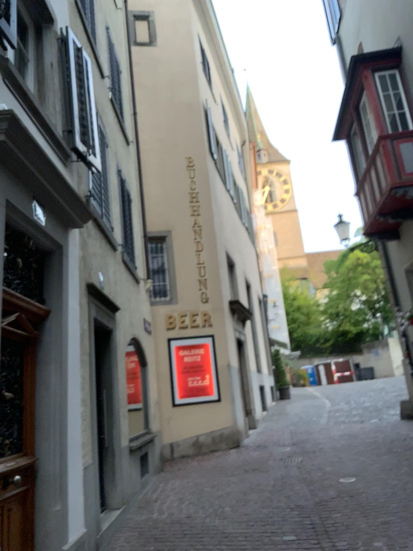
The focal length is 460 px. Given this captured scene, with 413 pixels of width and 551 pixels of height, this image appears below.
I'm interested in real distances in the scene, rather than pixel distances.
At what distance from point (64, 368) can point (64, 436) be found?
507 mm

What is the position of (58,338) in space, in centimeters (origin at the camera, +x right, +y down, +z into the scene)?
(-115, 49, 356)

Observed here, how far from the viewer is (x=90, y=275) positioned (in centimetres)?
461

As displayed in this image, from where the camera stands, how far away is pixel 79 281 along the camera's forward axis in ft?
13.1

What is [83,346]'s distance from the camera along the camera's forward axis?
4.08m

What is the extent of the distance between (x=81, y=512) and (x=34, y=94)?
3.50m

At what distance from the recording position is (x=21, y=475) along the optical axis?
9.68ft

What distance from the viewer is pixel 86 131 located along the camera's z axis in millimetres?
4434

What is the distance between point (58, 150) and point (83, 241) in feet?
2.99

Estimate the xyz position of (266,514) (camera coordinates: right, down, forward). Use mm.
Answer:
(609, 2465, 4750)

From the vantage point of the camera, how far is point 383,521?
4.29 metres

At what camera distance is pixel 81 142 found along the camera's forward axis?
4328mm

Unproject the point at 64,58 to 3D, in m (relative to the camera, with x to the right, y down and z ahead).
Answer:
(-1.36, -2.05, 4.41)

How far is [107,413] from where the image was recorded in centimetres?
483

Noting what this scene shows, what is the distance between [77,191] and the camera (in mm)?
4047
